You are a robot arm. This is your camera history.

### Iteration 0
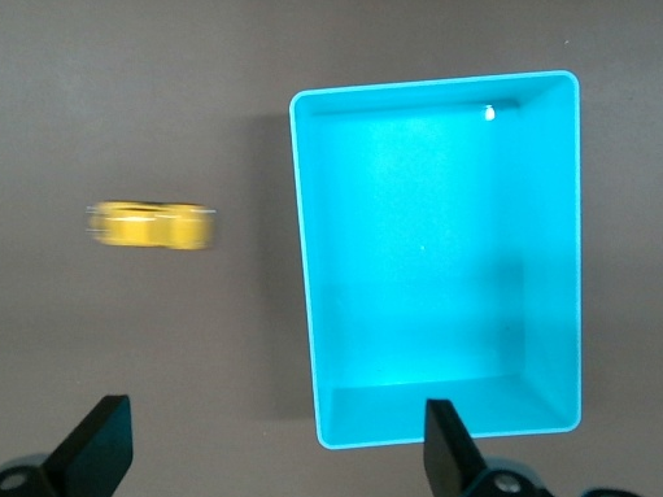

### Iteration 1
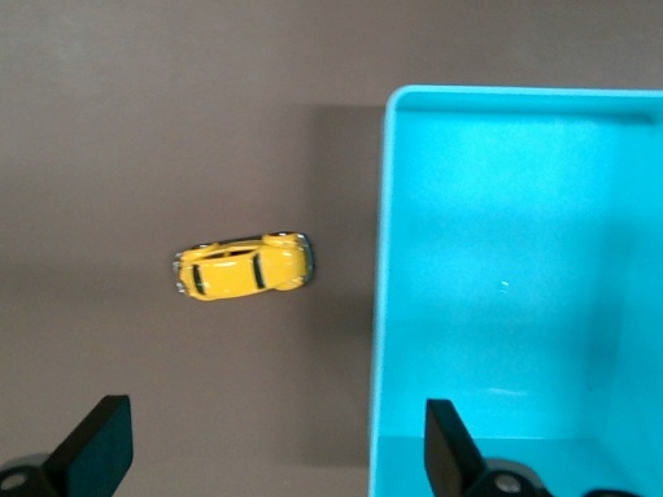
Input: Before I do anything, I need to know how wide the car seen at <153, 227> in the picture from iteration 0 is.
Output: Best guess: 0.045 meters.
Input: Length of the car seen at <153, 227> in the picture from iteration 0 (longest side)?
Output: close to 0.131 meters
